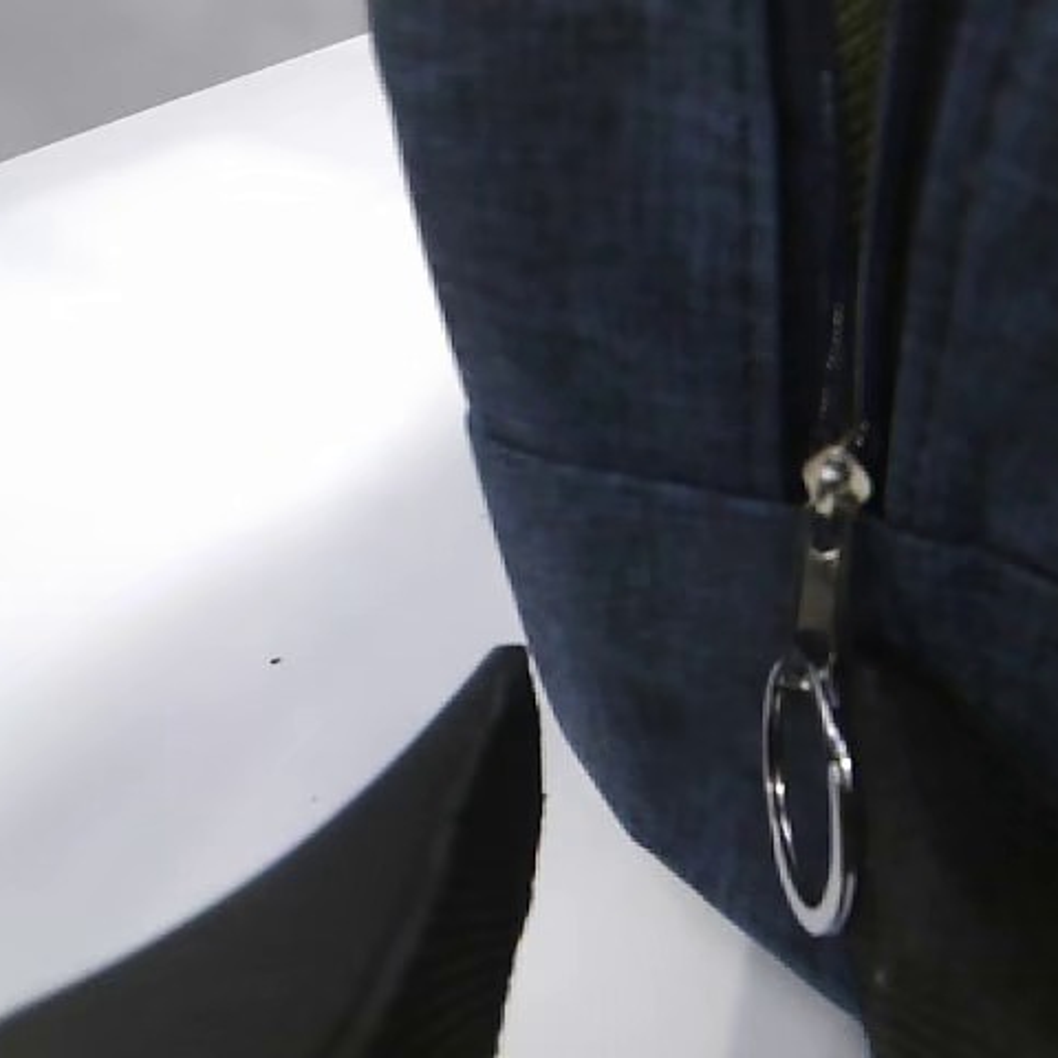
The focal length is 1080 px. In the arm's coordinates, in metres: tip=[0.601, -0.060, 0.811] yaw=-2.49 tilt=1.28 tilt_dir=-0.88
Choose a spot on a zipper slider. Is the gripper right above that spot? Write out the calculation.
Zipper slider: pixel (829, 474)
Spot straight below the gripper: (731, 986)
Offset right in the image ≈ 0.018 m
Offset up in the image ≈ 0.002 m
Image right, in the arm's axes = (cos(yaw), sin(yaw)) = (cos(-2.49), sin(-2.49)) = (-0.795, -0.606)
Image up, in the arm's axes = (-sin(yaw), cos(yaw)) = (0.606, -0.795)
Move = offset right · image right + offset up · image up = 0.018 · (-0.795, -0.606) + 0.002 · (0.606, -0.795) = (-0.013, -0.012) m
Goal = tip + move = (0.601, -0.060) + (-0.013, -0.012) = (0.588, -0.072) m
Length of the move = √((-0.013)² + (-0.012)²) = 0.018 m
Lined up (within 0.02 m)? 0.018 < 0.02, so yes
